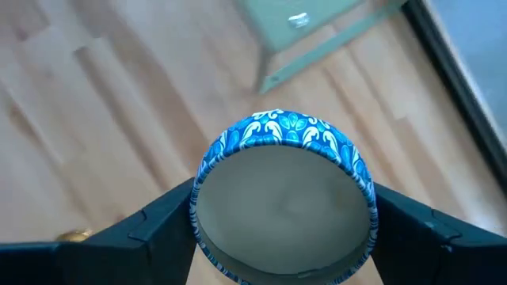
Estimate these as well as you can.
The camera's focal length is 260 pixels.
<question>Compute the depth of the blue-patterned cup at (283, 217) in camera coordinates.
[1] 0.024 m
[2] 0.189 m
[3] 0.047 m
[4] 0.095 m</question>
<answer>4</answer>
